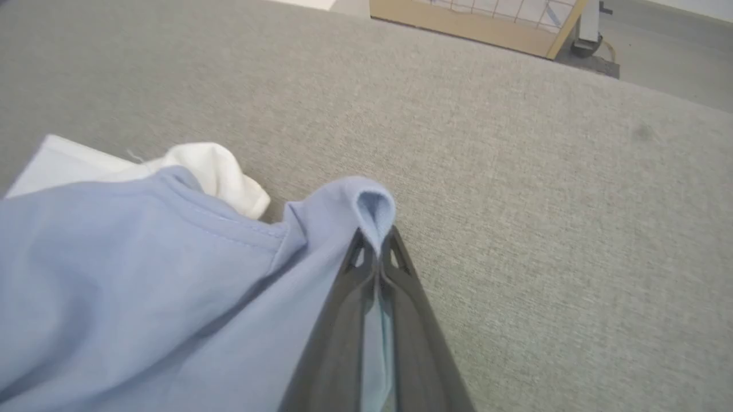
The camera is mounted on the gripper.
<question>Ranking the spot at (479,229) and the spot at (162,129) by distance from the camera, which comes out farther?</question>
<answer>The spot at (162,129)</answer>
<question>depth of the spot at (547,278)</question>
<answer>5.5 in</answer>
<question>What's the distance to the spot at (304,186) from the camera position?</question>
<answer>6.7 in</answer>
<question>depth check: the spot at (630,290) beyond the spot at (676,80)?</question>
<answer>No</answer>
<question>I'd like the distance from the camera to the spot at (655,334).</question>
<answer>5.0 in</answer>
